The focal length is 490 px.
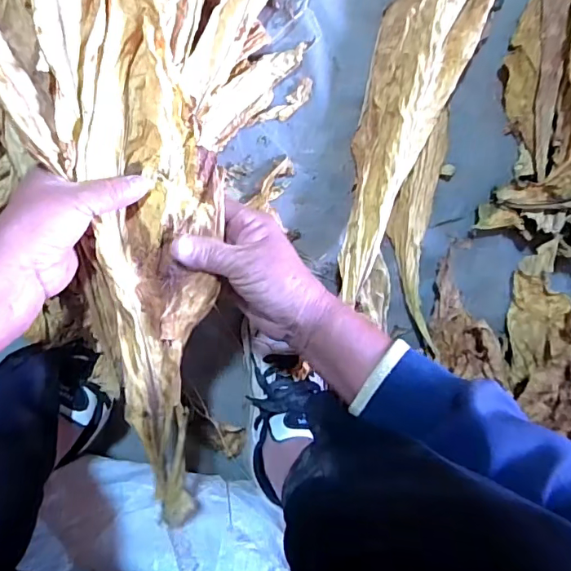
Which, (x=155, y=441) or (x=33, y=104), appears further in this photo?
(x=155, y=441)

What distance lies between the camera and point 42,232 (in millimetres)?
318

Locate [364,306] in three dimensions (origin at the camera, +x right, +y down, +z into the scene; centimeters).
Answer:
(8.4, 2.0, 55.2)

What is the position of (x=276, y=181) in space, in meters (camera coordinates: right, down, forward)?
(-0.012, -0.116, 0.531)

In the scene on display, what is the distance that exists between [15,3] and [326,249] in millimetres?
380

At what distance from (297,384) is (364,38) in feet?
1.229

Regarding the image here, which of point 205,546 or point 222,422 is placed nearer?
point 205,546

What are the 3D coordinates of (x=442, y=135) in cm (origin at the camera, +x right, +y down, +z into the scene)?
(17.1, -16.7, 53.8)

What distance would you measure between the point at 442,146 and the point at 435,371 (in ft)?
0.952

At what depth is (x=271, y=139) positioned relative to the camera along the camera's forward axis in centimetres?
52.5

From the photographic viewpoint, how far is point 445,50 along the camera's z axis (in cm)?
50.2

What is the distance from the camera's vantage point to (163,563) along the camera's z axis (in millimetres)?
428

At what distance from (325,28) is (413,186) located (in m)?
0.196

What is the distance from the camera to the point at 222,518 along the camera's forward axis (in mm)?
472

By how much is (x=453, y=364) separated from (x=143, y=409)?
1.159ft

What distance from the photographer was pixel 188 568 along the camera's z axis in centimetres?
42.9

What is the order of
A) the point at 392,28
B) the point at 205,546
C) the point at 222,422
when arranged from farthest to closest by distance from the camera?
the point at 222,422 > the point at 392,28 > the point at 205,546

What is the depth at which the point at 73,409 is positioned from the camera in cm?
45.7

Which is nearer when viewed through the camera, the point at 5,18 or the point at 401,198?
the point at 5,18

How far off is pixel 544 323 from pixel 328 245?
256 mm

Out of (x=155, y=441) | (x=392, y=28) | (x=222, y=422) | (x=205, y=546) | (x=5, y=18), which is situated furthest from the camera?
(x=222, y=422)

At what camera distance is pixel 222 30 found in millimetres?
443

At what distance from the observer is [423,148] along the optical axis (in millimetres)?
533
